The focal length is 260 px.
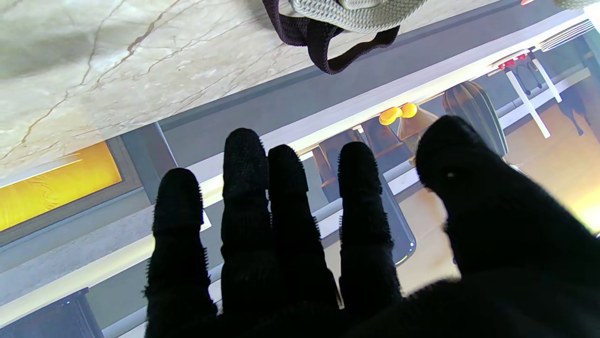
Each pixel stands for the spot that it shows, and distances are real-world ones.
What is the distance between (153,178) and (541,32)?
100.5cm

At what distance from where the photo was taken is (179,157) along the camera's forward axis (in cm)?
40.2

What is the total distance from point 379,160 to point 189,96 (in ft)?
1.127

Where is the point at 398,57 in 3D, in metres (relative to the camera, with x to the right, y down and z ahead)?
(0.209, -0.236, 0.541)

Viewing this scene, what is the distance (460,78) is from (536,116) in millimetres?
239

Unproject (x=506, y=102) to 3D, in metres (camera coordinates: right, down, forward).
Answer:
(0.494, -0.160, 0.606)

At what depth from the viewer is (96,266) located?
342mm

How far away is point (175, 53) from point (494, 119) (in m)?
0.664

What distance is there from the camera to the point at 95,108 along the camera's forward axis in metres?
0.270

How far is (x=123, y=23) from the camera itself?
17.4cm

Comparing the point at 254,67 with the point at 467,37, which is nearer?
the point at 254,67

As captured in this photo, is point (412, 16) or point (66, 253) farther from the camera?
point (412, 16)

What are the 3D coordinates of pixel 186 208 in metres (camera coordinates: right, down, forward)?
(-0.047, 0.016, 0.106)

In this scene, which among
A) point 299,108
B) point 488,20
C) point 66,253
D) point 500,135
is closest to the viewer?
point 66,253

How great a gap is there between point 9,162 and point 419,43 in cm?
71.5

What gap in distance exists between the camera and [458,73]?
57.3 cm

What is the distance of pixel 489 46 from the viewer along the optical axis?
61.5 cm

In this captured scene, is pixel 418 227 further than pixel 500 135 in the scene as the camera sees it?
No

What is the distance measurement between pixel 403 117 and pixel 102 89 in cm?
48.6

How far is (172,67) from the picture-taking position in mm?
262

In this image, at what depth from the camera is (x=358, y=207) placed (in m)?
0.115

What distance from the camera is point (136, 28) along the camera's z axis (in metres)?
0.186

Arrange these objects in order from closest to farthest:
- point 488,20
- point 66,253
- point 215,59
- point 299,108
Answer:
1. point 215,59
2. point 66,253
3. point 299,108
4. point 488,20
